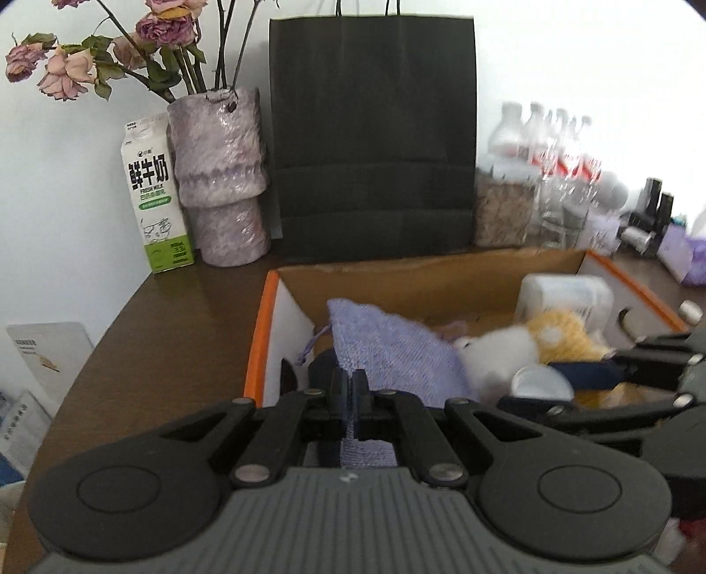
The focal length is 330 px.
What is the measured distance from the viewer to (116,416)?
22.3cm

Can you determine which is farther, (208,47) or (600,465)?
(208,47)

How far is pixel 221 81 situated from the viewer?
308mm

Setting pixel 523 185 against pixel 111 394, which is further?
pixel 523 185

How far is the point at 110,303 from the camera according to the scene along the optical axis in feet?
1.928

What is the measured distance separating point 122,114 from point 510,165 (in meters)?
0.624

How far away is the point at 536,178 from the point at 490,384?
34.8 centimetres

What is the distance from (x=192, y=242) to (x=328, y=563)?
49.7cm

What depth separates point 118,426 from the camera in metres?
0.214

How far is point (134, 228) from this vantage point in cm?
50.4

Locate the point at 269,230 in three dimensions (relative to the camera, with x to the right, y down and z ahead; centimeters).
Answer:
(-11.7, -9.6, 46.6)

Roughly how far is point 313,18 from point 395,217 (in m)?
0.283

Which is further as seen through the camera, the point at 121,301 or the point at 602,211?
the point at 121,301

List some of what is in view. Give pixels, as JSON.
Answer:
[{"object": "lavender woven pouch", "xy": [388, 349]}]

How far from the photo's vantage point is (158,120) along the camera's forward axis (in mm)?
357

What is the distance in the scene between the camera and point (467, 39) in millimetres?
289

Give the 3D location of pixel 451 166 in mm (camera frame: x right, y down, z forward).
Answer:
(128, -164, 381)

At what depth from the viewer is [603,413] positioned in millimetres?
98
